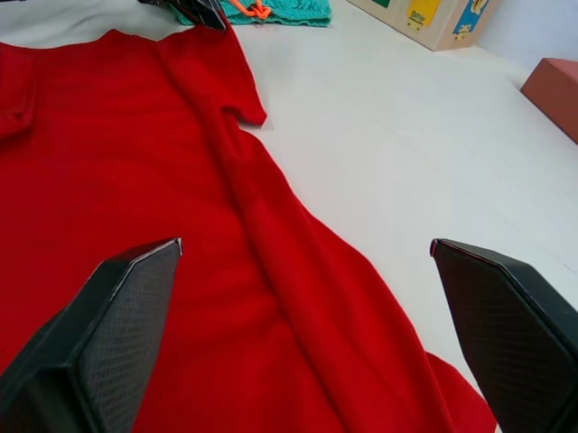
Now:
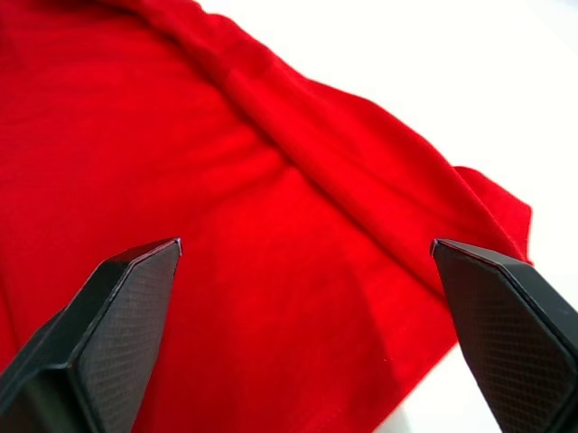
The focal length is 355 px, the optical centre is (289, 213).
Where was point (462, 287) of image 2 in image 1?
on the gripper
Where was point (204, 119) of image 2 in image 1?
[215, 248]
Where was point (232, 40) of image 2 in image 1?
[257, 160]
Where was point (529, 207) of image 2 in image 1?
hidden
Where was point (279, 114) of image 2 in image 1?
[285, 256]
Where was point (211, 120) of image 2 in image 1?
[221, 250]
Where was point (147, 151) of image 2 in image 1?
hidden
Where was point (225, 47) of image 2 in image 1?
[249, 167]
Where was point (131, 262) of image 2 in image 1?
on the gripper
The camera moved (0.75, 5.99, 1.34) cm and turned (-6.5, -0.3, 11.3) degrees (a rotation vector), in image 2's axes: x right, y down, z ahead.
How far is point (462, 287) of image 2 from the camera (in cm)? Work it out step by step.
In image 1: it moves with the camera, so can't triangulate
Depth ≈ 8.5 cm
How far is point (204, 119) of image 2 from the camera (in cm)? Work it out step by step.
In image 1: (215, 248)
Lens distortion: small
Without the rotation = (215, 248) rotated by (6.5, 0.3, -11.3) degrees = (222, 221)
Shift in y = 221 - 119 = 102 px
Pixels from centre = 221 - 213 = 8 px
Depth = (focal length · move down - pixels from centre · move ahead) / shift = (355 · 5.99 - 8 · 1.34) / 102 = (2126.45 - 10.72) / 102 = 2115.73 / 102 = 20.7 cm
